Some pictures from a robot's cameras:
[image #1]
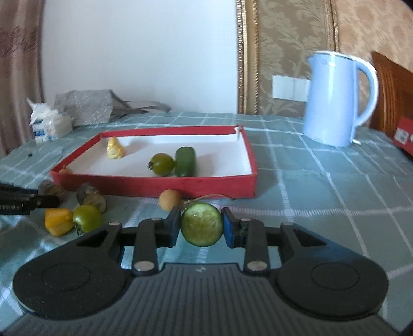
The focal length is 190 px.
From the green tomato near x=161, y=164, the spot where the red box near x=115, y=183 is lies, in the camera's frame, 0.055 metres to the left, 0.026 metres down and 0.039 metres back.
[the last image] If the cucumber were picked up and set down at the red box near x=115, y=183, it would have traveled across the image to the left.
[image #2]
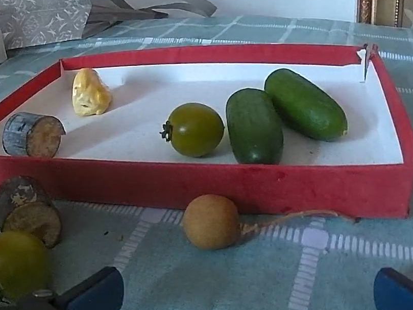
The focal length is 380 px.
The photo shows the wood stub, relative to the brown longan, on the left.
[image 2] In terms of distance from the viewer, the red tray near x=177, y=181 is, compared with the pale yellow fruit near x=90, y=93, closer.
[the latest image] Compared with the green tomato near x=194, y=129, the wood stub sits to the left in the photo.
